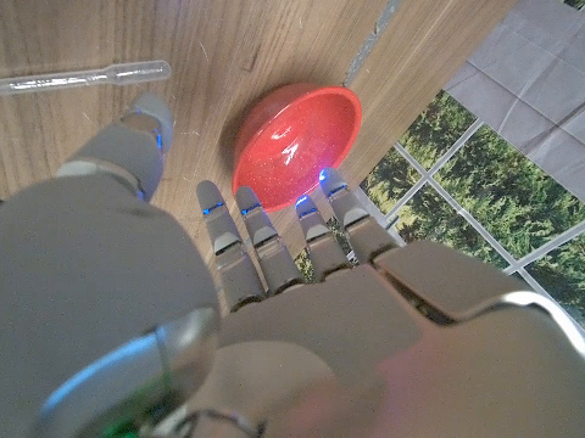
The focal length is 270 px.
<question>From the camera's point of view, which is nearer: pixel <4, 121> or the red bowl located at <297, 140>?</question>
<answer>Closer: pixel <4, 121></answer>
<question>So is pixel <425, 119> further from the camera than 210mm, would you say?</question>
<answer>Yep.</answer>
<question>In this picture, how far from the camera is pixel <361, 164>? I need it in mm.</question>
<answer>Approximately 549mm.</answer>
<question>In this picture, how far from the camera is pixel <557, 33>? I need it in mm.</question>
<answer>I'd estimate 388mm.</answer>
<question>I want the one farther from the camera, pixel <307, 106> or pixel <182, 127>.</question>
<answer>Pixel <307, 106> lies farther out.</answer>
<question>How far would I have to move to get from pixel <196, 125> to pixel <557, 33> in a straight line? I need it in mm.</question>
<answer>Approximately 494mm.</answer>
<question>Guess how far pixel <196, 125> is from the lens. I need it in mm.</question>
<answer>About 257mm from the camera.</answer>
